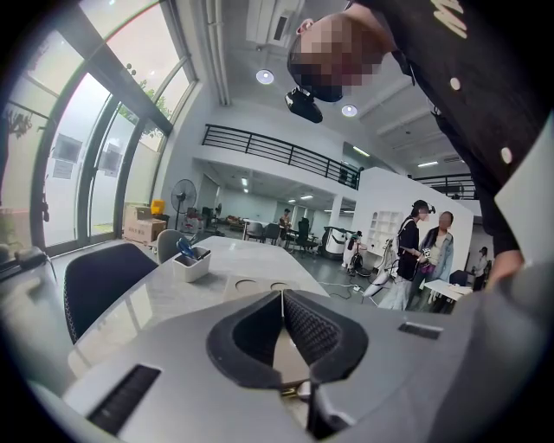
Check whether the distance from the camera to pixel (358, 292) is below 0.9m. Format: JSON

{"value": false}

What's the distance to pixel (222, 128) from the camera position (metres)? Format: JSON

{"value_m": 3.498}

